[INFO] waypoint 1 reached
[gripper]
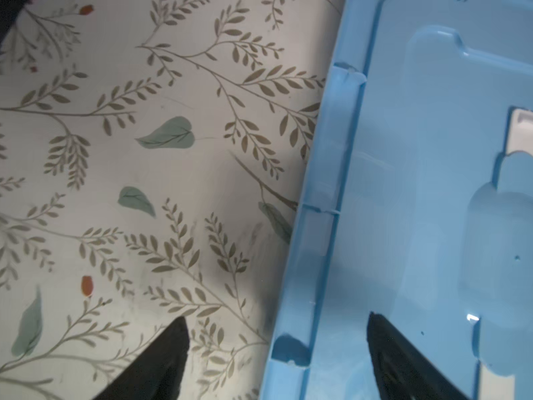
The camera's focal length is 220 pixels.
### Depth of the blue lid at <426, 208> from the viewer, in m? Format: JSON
{"value_m": 0.12}

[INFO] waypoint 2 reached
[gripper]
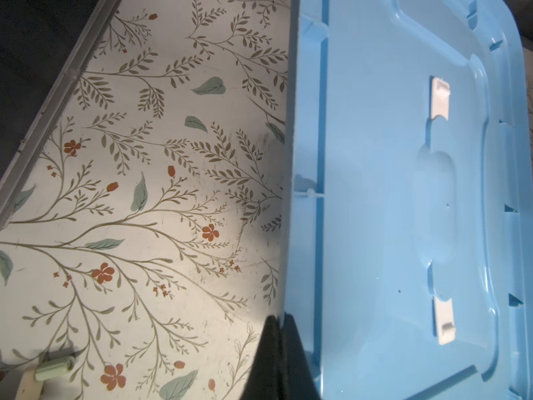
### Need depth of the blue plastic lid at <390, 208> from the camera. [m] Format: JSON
{"value_m": 0.12}

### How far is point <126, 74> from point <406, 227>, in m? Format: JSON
{"value_m": 0.27}

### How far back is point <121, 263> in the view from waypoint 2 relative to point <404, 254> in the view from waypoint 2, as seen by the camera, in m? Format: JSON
{"value_m": 0.07}

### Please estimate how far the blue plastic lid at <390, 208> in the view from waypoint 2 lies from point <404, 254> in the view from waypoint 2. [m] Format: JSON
{"value_m": 0.03}

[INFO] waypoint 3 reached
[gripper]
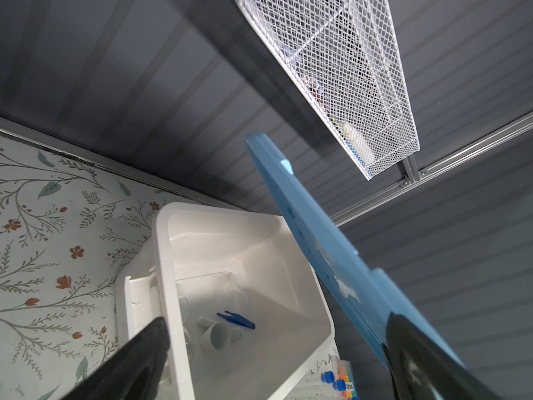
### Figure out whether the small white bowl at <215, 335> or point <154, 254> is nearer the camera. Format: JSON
{"value": "point <154, 254>"}

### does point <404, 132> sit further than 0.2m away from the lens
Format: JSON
{"value": true}

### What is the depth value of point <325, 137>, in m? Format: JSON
{"value_m": 0.52}

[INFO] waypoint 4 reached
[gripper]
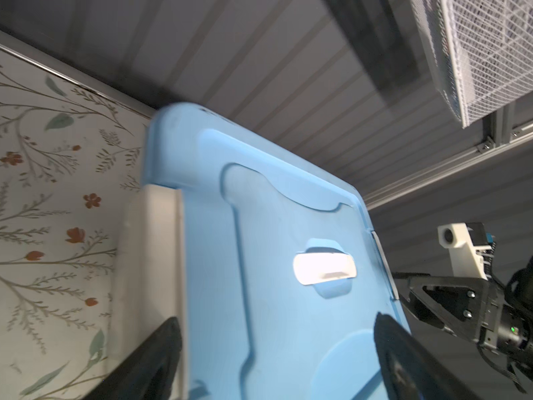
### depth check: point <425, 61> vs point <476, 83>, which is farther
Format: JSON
{"value": "point <425, 61>"}

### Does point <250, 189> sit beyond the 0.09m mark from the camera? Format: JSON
{"value": true}

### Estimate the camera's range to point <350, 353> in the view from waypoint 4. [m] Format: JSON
{"value_m": 0.19}

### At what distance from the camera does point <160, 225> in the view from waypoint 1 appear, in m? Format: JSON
{"value_m": 0.13}

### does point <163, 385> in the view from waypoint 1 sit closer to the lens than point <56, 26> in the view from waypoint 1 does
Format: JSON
{"value": true}

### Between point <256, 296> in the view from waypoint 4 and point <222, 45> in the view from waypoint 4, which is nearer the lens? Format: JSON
{"value": "point <256, 296> in the view from waypoint 4"}

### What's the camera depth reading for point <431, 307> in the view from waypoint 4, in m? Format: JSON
{"value_m": 0.25}

